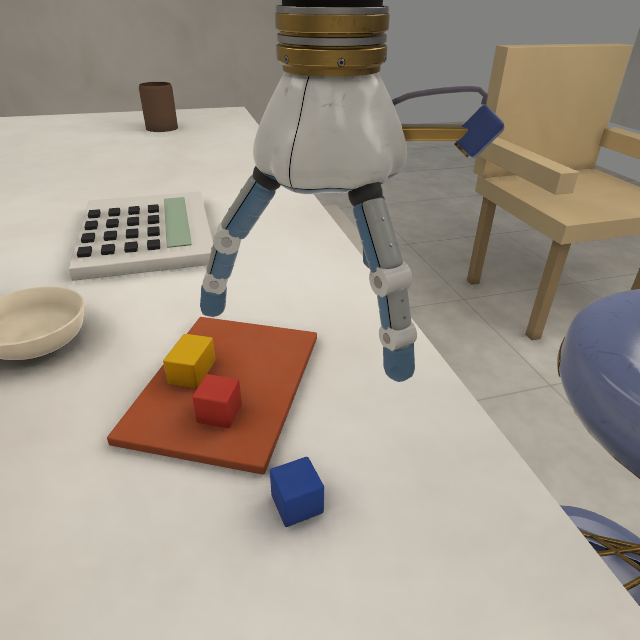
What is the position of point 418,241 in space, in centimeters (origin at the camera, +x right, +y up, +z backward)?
(54.3, 43.3, -271.7)

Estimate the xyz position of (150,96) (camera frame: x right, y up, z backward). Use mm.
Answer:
(-512, 675, -1488)

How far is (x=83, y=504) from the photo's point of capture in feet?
1.402

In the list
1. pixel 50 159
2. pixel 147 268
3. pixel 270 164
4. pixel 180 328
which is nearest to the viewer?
pixel 270 164

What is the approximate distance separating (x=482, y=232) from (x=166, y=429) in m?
1.958

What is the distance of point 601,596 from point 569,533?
0.051 m

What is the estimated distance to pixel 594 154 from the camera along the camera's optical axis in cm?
214.9

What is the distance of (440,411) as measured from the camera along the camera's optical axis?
1.727ft

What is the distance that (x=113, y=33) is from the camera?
358.1 cm

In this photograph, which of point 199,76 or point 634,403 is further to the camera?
point 199,76

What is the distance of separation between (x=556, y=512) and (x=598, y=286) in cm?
221.6

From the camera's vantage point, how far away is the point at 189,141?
145.3 cm

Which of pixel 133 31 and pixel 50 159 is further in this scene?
pixel 133 31

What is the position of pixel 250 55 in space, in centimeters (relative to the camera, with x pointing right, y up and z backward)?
(-55.0, 209.3, -389.9)

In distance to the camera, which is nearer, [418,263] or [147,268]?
[147,268]

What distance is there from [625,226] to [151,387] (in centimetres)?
176.6

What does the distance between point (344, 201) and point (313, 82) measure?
3.045m

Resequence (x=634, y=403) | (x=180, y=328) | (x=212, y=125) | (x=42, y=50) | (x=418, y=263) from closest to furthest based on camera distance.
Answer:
(x=634, y=403) → (x=180, y=328) → (x=212, y=125) → (x=418, y=263) → (x=42, y=50)

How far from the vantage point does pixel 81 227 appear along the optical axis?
0.868 m

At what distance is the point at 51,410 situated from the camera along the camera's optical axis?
20.55 inches

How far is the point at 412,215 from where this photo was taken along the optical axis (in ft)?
9.951

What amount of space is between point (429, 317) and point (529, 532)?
170.8 centimetres

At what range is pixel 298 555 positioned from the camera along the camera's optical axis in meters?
0.391
